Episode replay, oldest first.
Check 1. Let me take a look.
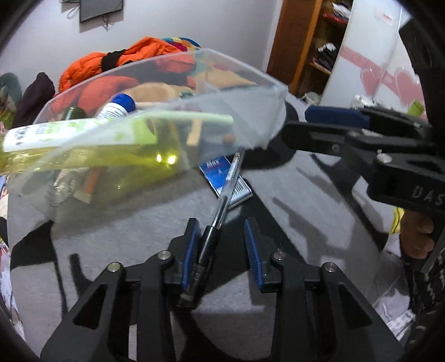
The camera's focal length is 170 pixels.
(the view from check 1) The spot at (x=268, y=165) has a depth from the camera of 18 cm.
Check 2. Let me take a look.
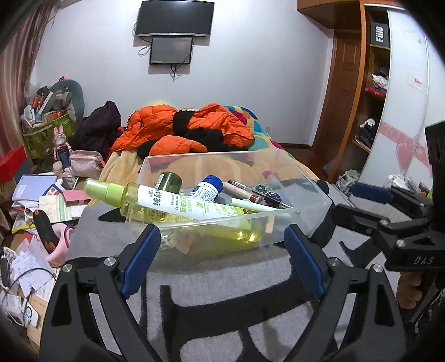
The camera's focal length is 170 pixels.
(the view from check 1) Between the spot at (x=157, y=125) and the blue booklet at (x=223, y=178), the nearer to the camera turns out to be the spot at (x=157, y=125).
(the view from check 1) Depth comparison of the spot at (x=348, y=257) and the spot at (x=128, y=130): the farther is the spot at (x=348, y=257).
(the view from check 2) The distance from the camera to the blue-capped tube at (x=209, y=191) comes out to 27 cm.
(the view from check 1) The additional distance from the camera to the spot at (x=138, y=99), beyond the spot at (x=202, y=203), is 6 cm.
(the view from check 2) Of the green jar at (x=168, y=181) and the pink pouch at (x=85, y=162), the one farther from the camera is the pink pouch.
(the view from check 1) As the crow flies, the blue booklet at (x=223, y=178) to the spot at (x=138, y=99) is 18 cm.
